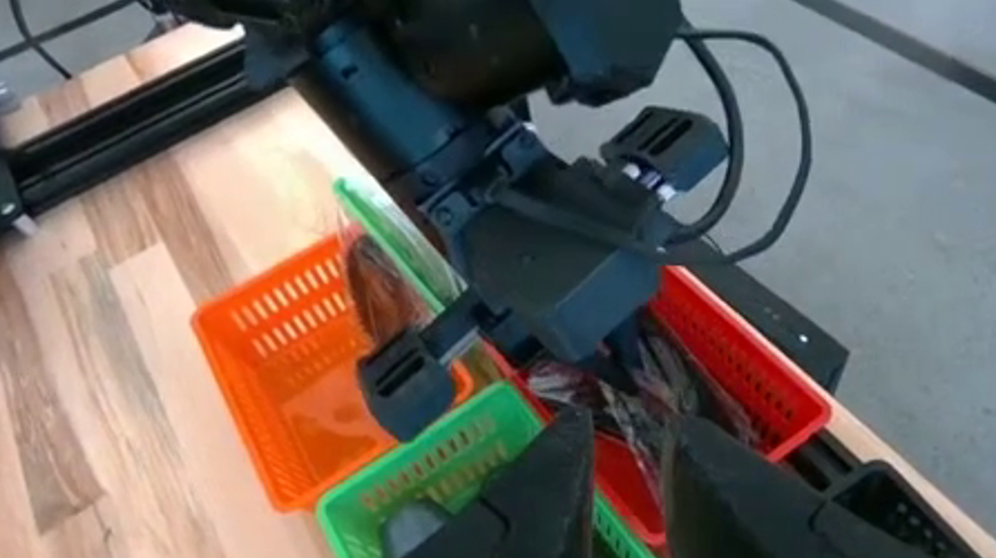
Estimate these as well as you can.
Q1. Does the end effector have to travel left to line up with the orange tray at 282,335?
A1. Yes.

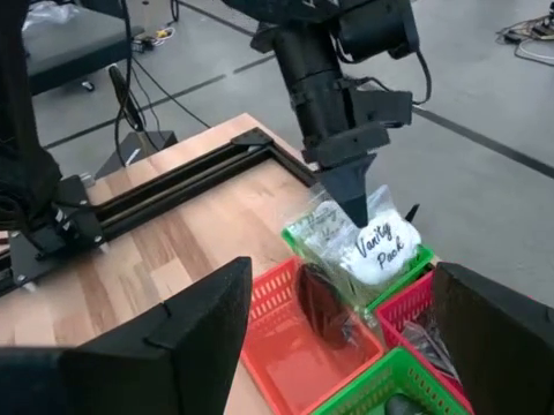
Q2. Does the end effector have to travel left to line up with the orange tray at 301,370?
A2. Yes.

